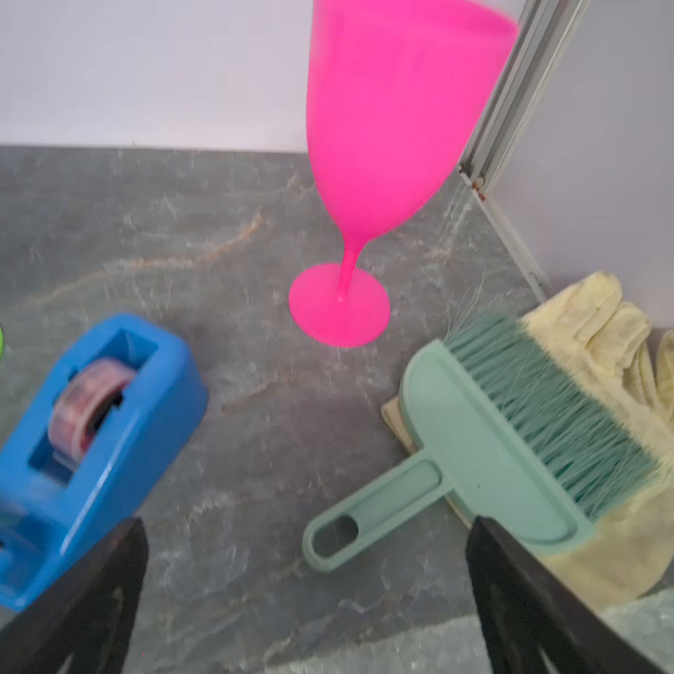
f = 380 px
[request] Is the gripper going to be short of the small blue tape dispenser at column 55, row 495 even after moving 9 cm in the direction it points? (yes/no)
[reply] No.
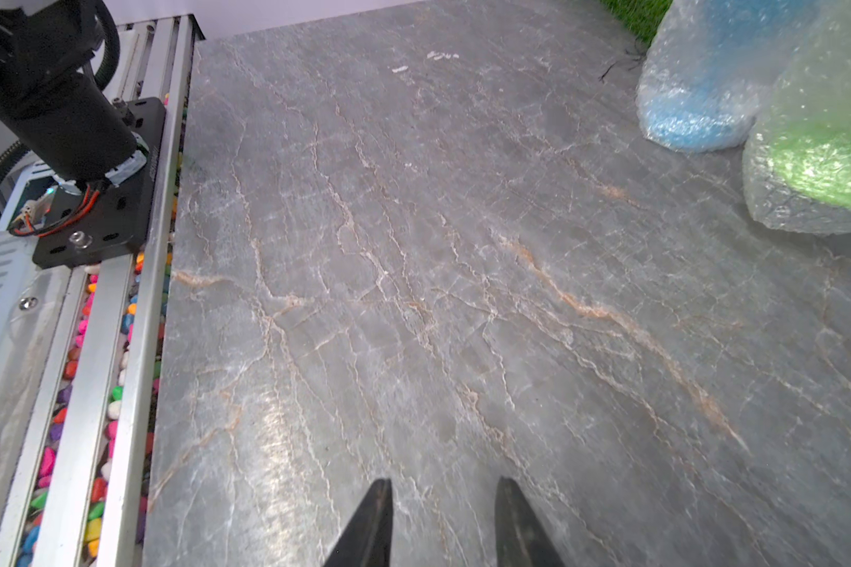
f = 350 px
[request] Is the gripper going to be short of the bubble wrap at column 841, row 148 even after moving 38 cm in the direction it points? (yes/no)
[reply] No.
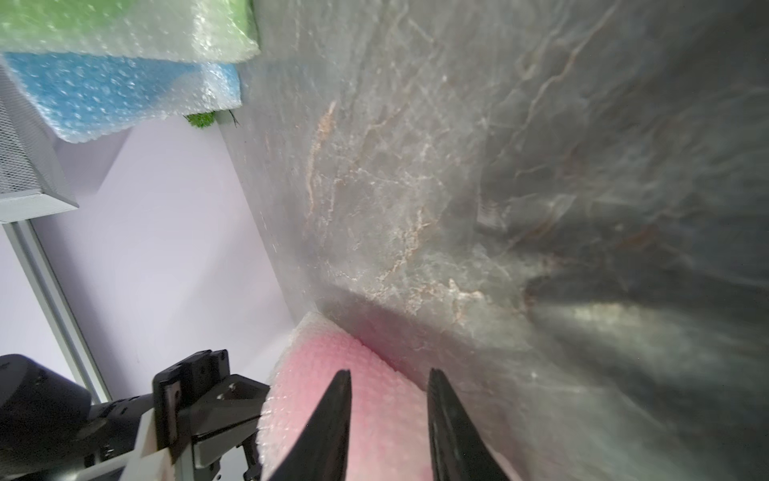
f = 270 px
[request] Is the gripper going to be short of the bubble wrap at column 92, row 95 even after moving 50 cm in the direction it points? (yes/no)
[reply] No.
